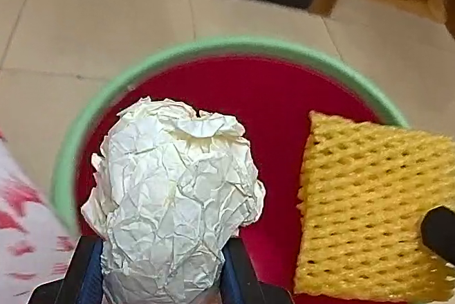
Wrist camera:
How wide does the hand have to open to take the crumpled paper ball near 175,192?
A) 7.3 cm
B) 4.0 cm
B
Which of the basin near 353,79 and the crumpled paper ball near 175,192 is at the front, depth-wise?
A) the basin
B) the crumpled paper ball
B
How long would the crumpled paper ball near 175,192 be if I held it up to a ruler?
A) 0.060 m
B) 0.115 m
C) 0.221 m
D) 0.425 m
A
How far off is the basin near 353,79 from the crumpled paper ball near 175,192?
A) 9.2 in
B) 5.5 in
A
